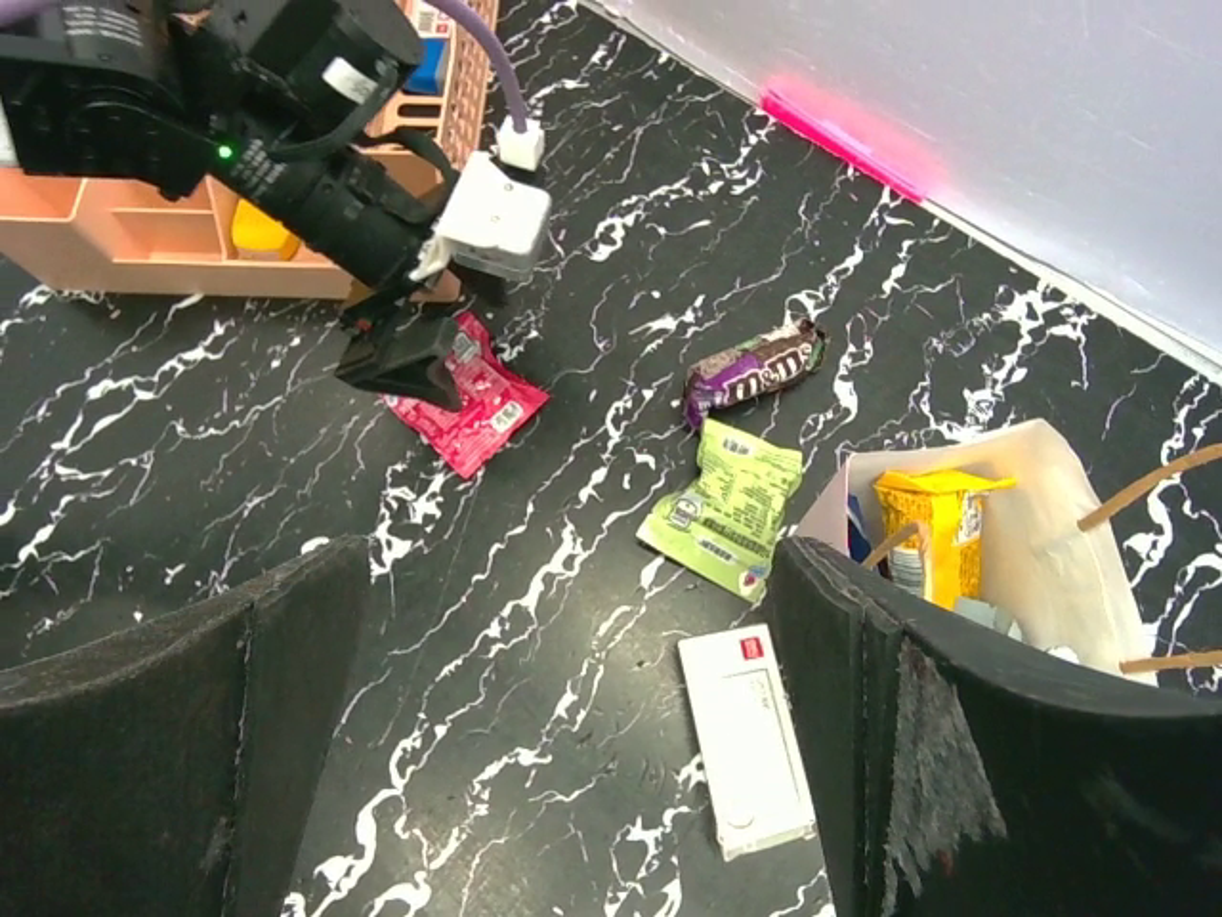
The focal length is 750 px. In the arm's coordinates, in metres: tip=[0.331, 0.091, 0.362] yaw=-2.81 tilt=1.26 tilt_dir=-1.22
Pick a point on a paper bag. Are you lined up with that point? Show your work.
Paper bag: pixel (1060, 478)
Where the gripper would land if lowered straight down: (611, 698)
Gap right in the image: about 0.192 m
Gap up in the image: about 0.070 m
Image right, in the arm's axes = (cos(yaw), sin(yaw)) = (cos(-2.81), sin(-2.81)) = (-0.946, -0.326)
Image up, in the arm's axes = (-sin(yaw), cos(yaw)) = (0.326, -0.946)
Move = gap right * image right + gap up * image up = 0.192 * (-0.946, -0.326) + 0.070 * (0.326, -0.946) = (-0.159, -0.129) m
Goal = tip + move = (0.331, 0.091) + (-0.159, -0.129) = (0.172, -0.038) m
Length of the move = sqrt((-0.159)^2 + (-0.129)^2) = 0.205 m
Lined up (within 0.02 m)? 0.205 >= 0.02, so no
